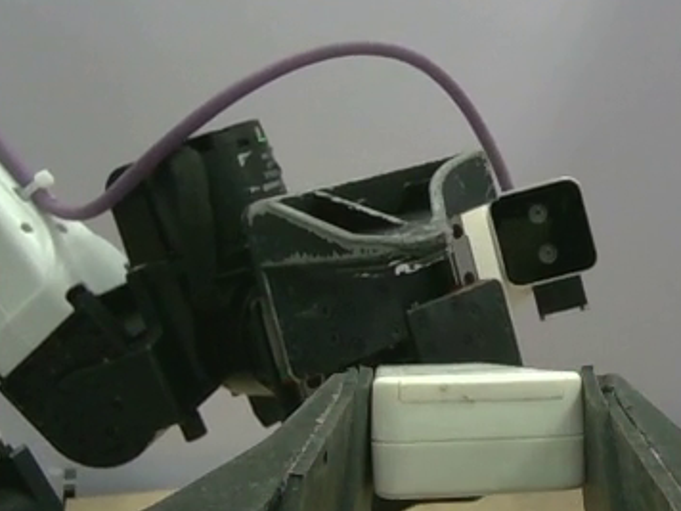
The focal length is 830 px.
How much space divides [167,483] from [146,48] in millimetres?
374

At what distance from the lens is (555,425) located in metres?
0.131

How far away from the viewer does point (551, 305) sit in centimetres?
35.3

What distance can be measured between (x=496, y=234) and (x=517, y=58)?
47.6cm

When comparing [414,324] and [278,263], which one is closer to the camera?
[278,263]

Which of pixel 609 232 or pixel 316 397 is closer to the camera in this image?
pixel 316 397

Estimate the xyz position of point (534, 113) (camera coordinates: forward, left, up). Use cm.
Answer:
(79.3, -19.1, 13.9)

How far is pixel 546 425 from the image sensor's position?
13.1cm

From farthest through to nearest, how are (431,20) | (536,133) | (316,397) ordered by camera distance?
(536,133) → (431,20) → (316,397)

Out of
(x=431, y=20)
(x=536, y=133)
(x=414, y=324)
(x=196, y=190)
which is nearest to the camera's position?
(x=414, y=324)

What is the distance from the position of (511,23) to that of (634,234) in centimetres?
26.5

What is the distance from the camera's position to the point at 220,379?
381 millimetres

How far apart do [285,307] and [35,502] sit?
24.3 cm

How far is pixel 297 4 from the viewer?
716 mm

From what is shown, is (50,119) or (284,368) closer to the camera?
(284,368)

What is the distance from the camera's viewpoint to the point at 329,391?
0.421 ft

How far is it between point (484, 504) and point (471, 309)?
0.486m

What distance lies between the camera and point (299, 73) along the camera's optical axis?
28.82 inches

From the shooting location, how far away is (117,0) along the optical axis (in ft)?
2.246

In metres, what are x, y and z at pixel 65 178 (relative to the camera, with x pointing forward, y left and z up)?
(0.710, 0.214, 0.062)

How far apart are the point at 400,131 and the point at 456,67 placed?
0.079 metres

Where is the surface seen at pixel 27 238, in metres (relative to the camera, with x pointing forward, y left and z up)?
(0.384, 0.131, 0.008)

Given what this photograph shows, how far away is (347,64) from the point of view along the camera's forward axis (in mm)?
739
